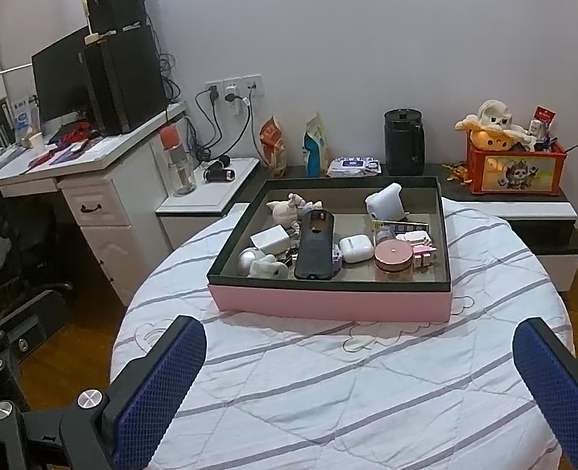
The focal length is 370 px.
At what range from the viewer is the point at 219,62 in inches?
52.06

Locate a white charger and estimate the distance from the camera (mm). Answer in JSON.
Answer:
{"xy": [272, 237], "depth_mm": 523}

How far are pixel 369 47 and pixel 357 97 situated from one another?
0.19 metres

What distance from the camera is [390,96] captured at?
3.989 feet

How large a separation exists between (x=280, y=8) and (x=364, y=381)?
1.25m

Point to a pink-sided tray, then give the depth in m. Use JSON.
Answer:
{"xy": [328, 303], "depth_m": 0.399}

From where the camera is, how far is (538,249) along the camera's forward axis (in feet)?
3.21

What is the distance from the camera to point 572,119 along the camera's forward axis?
1021 millimetres

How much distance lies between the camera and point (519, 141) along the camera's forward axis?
0.94 m

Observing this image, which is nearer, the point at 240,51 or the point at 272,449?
the point at 272,449

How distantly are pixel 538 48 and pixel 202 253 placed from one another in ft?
4.08

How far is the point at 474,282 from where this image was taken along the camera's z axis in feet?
1.32

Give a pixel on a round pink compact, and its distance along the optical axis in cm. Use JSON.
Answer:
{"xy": [394, 255], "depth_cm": 39.7}

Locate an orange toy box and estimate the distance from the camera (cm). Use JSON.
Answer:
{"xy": [516, 166], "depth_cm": 98.9}

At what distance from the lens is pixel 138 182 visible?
1.23 metres

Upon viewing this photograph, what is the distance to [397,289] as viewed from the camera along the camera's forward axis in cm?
36.4

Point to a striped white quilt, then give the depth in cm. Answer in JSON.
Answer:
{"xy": [340, 405], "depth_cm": 32.0}

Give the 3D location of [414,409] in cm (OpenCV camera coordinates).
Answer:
(10.8, 16.3, 29.6)

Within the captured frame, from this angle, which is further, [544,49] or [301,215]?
[544,49]

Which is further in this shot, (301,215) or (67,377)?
(67,377)

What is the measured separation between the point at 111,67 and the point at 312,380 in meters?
1.22

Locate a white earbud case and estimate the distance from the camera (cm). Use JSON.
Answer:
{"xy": [355, 248], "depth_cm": 47.2}

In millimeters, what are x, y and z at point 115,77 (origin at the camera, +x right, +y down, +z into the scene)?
(-639, -532, 1117)
